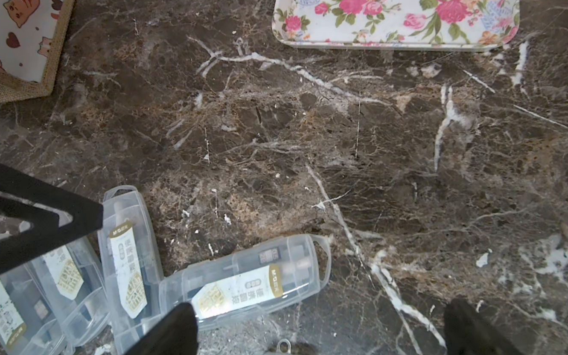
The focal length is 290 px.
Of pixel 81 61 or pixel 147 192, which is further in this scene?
pixel 81 61

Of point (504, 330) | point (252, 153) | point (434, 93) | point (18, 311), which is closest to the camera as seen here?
point (504, 330)

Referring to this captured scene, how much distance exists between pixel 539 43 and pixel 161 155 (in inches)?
13.81

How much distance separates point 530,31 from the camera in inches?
8.23

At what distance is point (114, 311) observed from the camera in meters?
0.26

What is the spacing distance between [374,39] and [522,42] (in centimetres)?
12.2

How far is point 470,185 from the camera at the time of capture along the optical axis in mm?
206

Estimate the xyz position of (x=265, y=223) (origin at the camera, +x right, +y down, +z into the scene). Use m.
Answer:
(-0.014, 0.036, 0.254)

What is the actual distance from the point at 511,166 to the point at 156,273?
0.975ft

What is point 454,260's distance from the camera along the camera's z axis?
0.20 metres

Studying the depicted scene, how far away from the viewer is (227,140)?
27.9 centimetres

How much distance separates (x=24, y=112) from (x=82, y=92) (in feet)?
0.26

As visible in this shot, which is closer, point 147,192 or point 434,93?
point 434,93

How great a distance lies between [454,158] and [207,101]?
0.23 m

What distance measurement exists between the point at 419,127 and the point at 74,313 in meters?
0.32

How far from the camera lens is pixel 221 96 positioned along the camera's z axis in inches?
11.43

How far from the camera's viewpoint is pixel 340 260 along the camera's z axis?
0.750 ft

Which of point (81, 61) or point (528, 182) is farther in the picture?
point (81, 61)

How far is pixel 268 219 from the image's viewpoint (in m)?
0.25

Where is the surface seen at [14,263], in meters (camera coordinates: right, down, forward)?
(-0.132, 0.039, 0.165)

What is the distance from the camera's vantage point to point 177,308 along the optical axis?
0.317ft

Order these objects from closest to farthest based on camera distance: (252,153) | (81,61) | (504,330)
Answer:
(504,330) → (252,153) → (81,61)

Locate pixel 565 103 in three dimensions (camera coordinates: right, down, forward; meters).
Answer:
(0.218, -0.053, 0.193)
